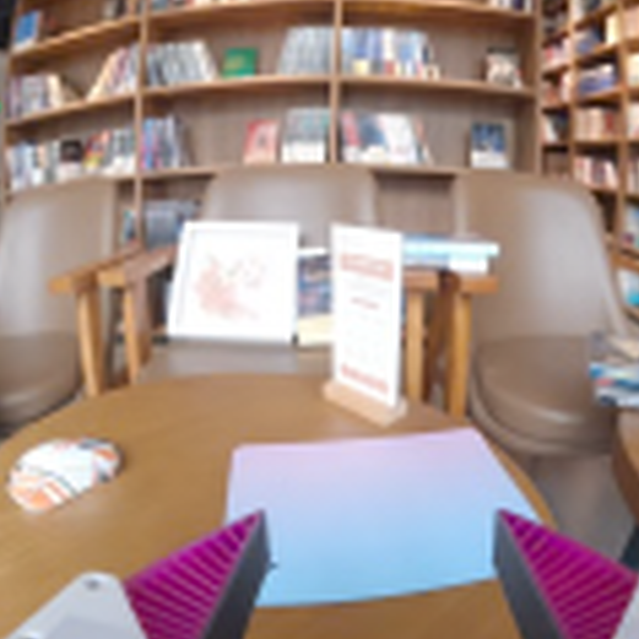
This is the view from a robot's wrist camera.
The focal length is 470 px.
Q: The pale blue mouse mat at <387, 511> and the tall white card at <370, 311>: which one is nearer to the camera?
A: the pale blue mouse mat
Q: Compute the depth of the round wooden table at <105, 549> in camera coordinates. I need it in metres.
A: 0.323m
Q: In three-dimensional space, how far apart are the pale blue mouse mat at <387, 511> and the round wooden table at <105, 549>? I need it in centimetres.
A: 24.0cm
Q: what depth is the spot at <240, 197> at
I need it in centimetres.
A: 115.2cm
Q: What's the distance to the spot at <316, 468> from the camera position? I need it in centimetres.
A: 43.4cm
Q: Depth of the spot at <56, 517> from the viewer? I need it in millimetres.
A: 352mm
